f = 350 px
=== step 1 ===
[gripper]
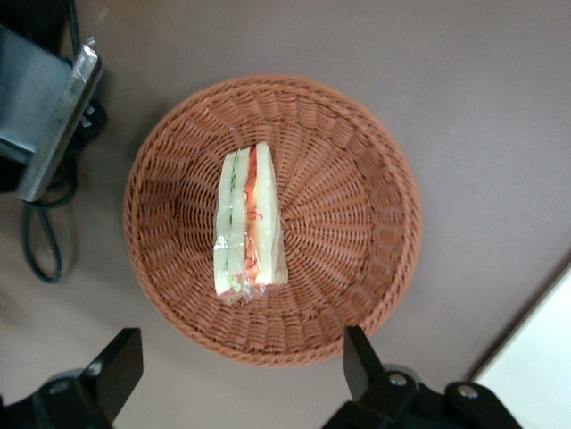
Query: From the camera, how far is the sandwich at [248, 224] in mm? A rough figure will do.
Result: Roughly 298 mm.
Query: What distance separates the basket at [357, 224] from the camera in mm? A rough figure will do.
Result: Roughly 373 mm.
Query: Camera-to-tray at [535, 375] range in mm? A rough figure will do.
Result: Roughly 395 mm.
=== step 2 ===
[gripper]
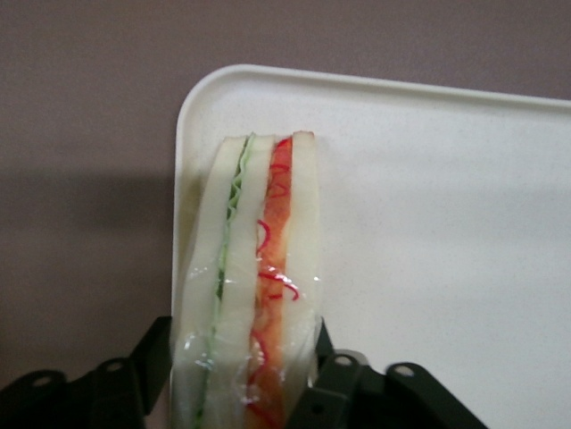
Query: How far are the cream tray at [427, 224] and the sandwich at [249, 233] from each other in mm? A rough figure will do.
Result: Roughly 112 mm.
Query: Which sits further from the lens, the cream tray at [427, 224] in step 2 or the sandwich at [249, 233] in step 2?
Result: The cream tray.
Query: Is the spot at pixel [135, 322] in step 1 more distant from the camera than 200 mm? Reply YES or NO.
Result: YES.
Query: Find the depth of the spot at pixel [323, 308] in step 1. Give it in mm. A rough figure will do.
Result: Roughly 391 mm.
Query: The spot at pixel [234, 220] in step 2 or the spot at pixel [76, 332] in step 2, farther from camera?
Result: The spot at pixel [76, 332] in step 2.
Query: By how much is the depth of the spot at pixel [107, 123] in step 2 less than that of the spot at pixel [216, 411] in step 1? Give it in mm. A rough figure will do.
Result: 274 mm.
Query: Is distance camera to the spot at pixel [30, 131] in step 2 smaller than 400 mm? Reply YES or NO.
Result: YES.
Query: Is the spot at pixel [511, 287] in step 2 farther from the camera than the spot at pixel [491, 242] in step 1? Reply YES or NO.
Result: NO.
